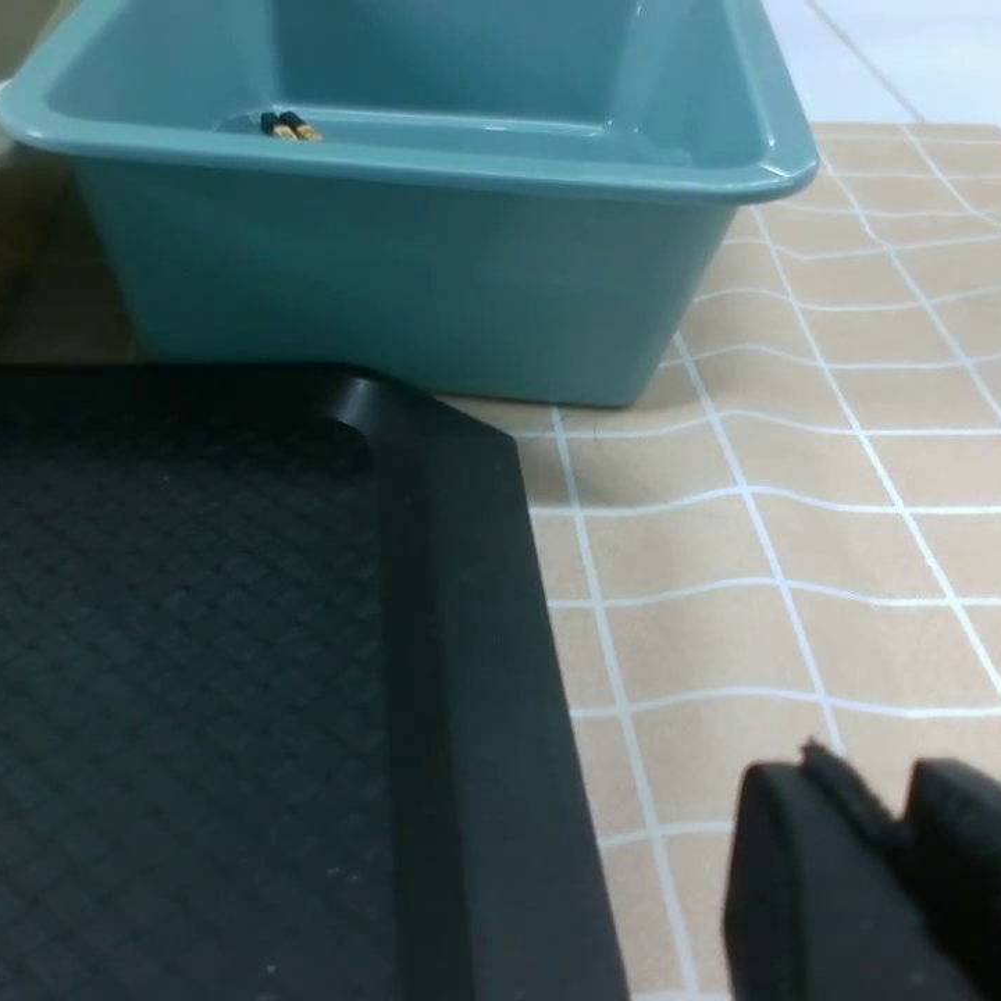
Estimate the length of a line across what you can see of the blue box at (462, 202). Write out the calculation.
Real size: about 18.8 cm
Edge pixels: (88, 202), (745, 202)
Size in the image = 745 - 88 = 657 px
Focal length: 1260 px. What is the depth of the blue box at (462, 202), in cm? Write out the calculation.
Distance from the camera = focal length * real size / size in the image = 1260 * 18.8 / 657 = 36.1 cm
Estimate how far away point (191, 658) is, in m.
0.33
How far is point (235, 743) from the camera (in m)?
0.30
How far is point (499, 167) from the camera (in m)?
0.34
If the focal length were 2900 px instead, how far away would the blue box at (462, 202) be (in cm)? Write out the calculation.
Distance from the camera = focal length * real size / size in the image = 2900 * 18.8 / 657 = 83.0 cm
